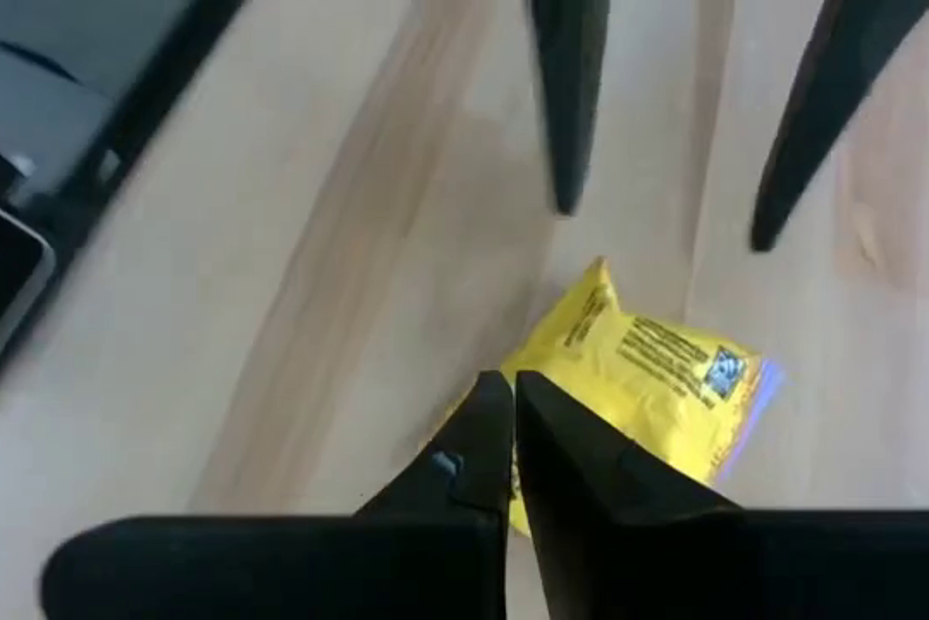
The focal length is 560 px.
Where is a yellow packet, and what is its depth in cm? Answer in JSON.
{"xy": [666, 379], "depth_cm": 13.5}
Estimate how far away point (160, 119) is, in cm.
18.4
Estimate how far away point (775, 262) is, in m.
0.17
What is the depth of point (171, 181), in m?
0.18
